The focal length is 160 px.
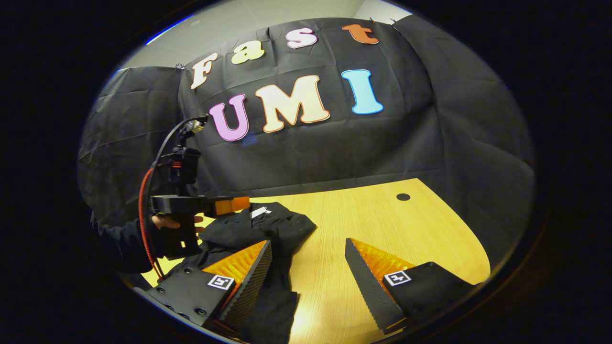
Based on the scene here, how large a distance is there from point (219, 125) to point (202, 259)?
85.7 cm

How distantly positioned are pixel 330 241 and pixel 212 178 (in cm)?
96.7

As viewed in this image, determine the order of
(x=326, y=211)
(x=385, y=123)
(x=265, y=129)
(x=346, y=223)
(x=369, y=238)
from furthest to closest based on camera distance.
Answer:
(x=265, y=129), (x=385, y=123), (x=326, y=211), (x=346, y=223), (x=369, y=238)

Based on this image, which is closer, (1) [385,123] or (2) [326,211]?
(2) [326,211]

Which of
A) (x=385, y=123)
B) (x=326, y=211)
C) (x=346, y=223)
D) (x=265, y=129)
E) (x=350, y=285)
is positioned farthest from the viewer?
(x=265, y=129)

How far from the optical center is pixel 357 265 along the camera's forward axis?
0.104 meters

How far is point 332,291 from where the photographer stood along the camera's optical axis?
0.222 m

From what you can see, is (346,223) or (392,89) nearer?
(346,223)

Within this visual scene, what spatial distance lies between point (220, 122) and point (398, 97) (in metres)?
1.037

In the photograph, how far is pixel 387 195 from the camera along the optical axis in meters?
0.498

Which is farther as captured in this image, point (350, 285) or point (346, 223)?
point (346, 223)

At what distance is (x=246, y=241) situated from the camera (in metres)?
0.384

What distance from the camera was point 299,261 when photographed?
319mm

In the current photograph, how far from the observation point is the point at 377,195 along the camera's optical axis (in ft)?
1.699

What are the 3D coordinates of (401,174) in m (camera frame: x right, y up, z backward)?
(0.545, 0.078, -0.746)

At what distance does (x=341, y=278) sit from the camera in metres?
0.247

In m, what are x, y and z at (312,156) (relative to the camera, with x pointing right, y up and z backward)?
(0.049, 0.177, -0.803)

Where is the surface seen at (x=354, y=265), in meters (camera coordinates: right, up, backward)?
(0.043, -0.075, -0.113)

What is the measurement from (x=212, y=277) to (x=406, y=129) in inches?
36.10

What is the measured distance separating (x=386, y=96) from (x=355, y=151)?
387 millimetres

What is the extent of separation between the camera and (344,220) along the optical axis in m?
0.431

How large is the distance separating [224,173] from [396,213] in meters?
0.983

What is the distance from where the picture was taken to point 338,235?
378 millimetres
